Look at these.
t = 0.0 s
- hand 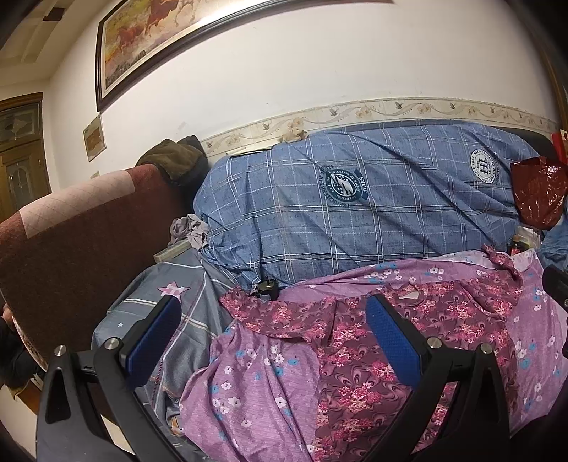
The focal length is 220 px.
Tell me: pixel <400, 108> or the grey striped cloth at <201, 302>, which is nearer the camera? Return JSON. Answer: {"value": "grey striped cloth at <201, 302>"}
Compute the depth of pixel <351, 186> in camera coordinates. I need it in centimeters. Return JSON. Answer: {"value_cm": 62}
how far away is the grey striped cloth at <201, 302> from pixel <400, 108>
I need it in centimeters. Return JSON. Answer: {"value_cm": 104}
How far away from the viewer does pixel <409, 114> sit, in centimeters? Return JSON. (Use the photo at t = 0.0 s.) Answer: {"value_cm": 70}
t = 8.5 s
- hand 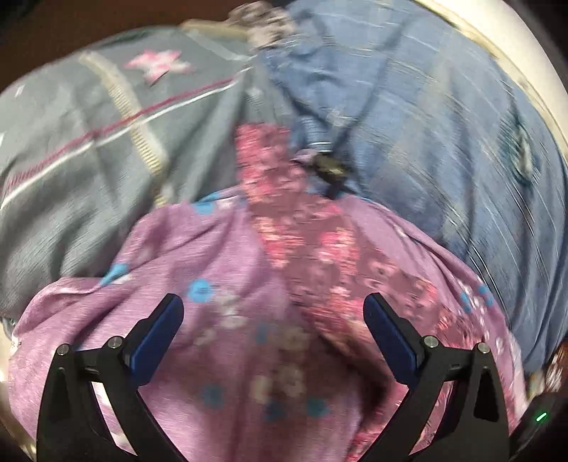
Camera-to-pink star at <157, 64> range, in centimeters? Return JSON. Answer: {"value_cm": 16}
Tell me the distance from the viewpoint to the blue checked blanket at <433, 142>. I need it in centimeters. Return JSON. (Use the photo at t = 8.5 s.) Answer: {"value_cm": 26}
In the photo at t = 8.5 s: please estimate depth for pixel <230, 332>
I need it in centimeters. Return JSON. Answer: {"value_cm": 14}
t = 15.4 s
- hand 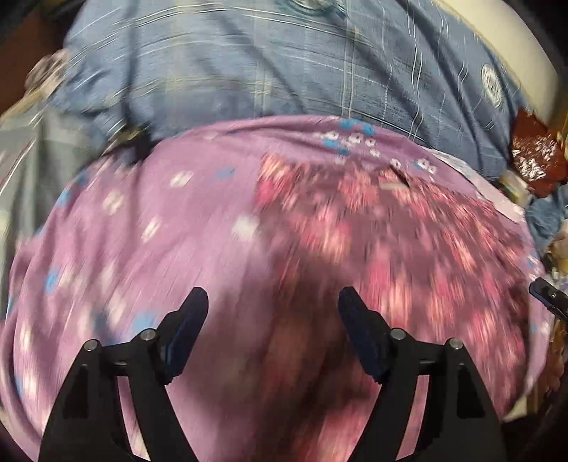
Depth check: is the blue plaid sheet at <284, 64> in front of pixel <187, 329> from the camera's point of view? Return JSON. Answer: {"value": false}
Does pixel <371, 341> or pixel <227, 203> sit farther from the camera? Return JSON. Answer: {"value": "pixel <227, 203>"}
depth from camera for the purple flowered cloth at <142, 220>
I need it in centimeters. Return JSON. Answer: {"value_cm": 19}
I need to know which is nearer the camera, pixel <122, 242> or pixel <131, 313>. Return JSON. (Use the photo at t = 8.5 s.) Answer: {"value": "pixel <131, 313>"}
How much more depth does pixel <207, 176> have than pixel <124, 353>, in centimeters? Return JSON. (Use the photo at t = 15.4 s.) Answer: {"value_cm": 18}
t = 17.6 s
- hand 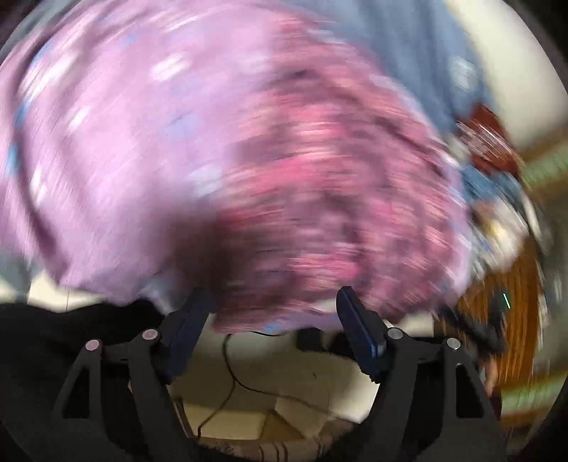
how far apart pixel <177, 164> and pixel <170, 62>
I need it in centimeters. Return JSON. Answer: {"value_cm": 10}
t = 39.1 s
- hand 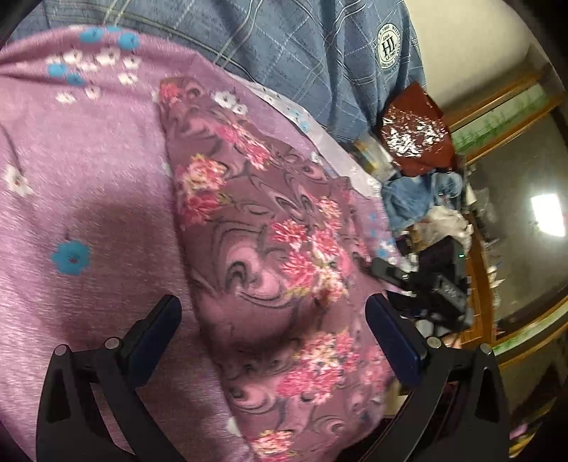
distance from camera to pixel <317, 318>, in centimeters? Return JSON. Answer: {"value_cm": 13}
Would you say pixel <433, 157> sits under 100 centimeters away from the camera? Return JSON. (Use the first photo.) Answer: {"value": true}
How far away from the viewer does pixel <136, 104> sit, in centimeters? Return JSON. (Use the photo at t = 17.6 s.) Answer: {"value_cm": 10}
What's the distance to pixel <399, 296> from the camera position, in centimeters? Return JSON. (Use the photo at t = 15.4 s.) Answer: {"value_cm": 16}
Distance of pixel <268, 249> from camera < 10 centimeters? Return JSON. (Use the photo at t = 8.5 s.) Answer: {"value": false}
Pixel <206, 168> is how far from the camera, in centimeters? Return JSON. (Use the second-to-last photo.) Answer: {"value_cm": 12}
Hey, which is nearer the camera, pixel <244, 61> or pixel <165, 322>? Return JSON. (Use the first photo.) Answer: {"value": "pixel <165, 322>"}
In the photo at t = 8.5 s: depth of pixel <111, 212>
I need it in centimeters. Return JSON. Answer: {"value_cm": 12}
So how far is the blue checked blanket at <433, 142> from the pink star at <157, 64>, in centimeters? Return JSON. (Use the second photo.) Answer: {"value_cm": 40}
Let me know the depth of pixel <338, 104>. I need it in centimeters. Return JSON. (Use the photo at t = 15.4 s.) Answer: {"value_cm": 31}
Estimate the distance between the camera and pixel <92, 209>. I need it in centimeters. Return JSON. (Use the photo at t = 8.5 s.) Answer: {"value_cm": 11}
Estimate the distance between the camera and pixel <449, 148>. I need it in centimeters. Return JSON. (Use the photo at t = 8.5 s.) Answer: {"value_cm": 25}
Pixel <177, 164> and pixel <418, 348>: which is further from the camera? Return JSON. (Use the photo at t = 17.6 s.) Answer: {"value": "pixel <177, 164>"}
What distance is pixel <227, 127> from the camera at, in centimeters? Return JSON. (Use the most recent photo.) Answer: {"value_cm": 14}
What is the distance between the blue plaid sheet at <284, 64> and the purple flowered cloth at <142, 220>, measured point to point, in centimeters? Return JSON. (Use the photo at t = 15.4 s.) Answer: {"value_cm": 31}
